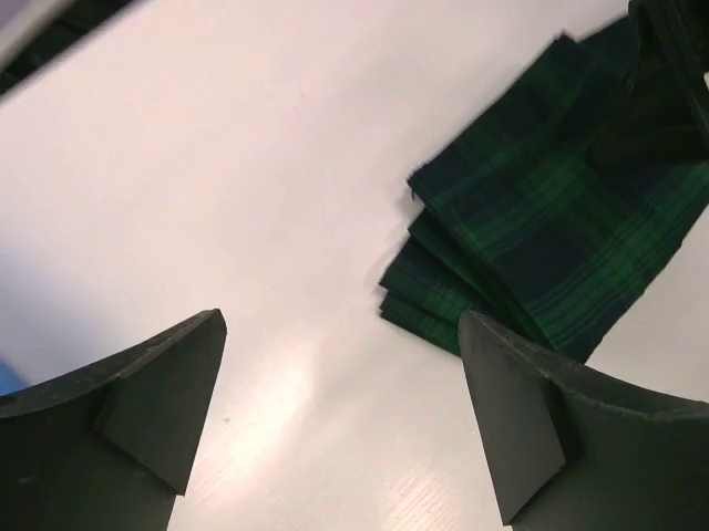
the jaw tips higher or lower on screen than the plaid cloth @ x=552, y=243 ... Lower.
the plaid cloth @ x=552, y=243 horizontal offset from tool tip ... Right 16 cm.
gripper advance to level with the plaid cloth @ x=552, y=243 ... 15 cm.
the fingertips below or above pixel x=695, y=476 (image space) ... Above.
